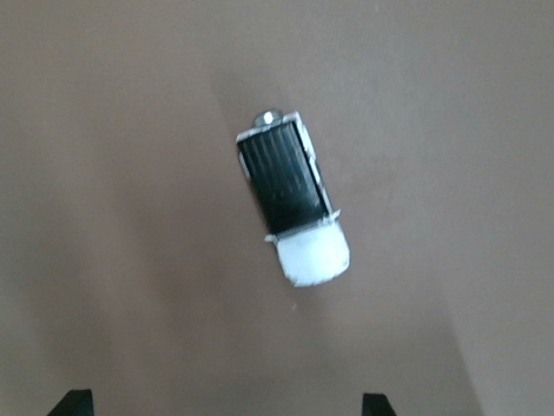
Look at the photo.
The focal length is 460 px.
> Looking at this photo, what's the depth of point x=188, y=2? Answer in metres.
0.354 m
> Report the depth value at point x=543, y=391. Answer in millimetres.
371 mm
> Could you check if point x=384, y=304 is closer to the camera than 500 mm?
yes
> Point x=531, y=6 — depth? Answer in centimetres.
34.3 cm
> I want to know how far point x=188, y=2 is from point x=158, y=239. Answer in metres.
0.186 m
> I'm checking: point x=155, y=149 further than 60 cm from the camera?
no
